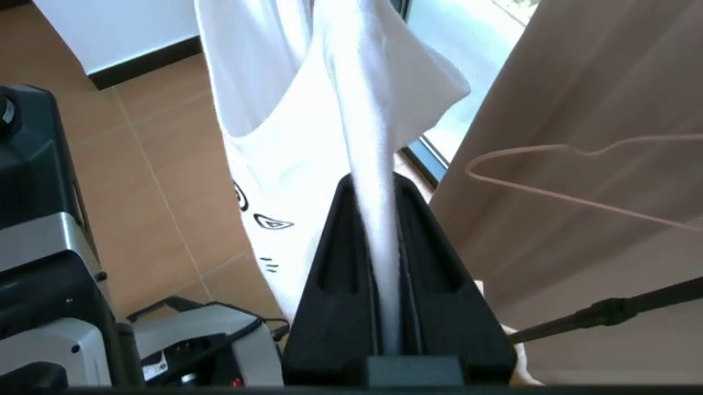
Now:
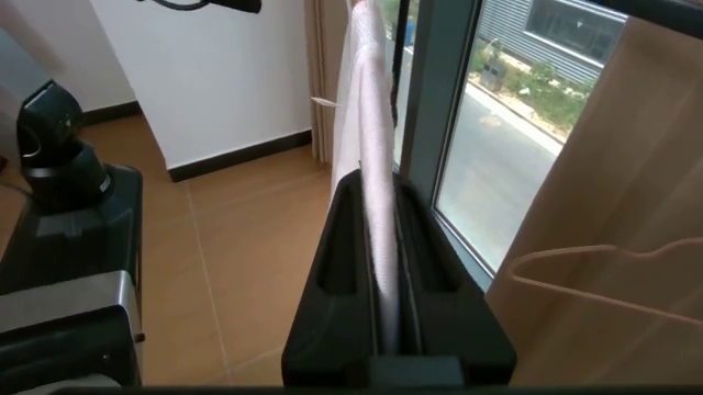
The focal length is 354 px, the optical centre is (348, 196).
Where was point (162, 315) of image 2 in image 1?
[121, 233]
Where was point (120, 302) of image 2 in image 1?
[68, 246]
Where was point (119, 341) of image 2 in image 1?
[79, 284]
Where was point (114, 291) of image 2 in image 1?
[59, 236]
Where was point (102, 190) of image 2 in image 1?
[7, 121]
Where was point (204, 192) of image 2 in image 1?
[138, 99]
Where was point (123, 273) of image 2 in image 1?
[63, 216]
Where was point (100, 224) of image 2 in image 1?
[18, 162]
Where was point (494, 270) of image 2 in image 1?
[447, 159]
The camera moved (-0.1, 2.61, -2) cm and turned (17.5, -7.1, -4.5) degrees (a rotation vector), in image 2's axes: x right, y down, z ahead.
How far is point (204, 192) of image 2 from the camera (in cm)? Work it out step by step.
Match in image 1: (138, 99)
Lens distortion: small
Without the rotation = (138, 99) rotated by (-17.5, 7.1, 4.5) degrees = (204, 199)
Disparity in y = 199 - 192 = 7 px, too small to triangulate
Depth by eye ≈ 180.4 cm
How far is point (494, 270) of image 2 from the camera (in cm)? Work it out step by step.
Match in image 1: (447, 159)
Lens distortion: small
Without the rotation = (447, 159) rotated by (-17.5, 7.1, 4.5) degrees = (497, 279)
Disparity in y = 279 - 270 = 9 px, too small to triangulate
Depth by eye ≈ 139.8 cm
